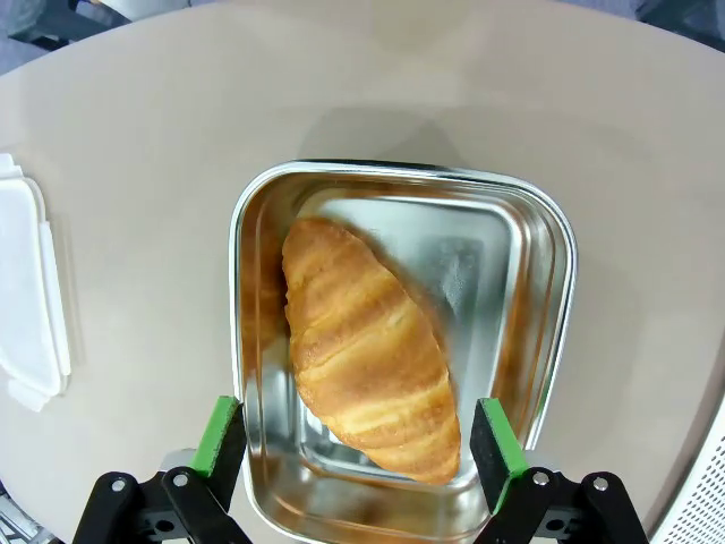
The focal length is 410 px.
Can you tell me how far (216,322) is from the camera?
0.740 feet

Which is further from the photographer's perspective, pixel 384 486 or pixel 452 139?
pixel 384 486

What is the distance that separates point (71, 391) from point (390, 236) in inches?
12.02

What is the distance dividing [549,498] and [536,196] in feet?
0.30

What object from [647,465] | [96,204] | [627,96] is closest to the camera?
[627,96]

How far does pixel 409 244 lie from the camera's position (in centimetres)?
18.8

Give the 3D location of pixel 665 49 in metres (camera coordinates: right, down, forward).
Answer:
(0.146, -0.112, 0.137)

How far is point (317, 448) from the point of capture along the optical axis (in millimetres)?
225

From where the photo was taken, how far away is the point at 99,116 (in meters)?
0.21

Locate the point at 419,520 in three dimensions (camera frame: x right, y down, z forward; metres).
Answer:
(0.031, 0.132, 0.196)

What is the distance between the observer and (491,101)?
0.17 metres

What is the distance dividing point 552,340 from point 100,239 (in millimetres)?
264

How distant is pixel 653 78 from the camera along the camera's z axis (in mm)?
143

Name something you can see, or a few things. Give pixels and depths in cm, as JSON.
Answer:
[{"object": "bread", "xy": [369, 345], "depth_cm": 16.3}]

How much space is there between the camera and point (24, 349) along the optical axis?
286 mm

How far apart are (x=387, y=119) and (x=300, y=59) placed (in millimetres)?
53

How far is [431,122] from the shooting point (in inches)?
6.85

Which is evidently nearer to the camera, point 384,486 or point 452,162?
point 452,162
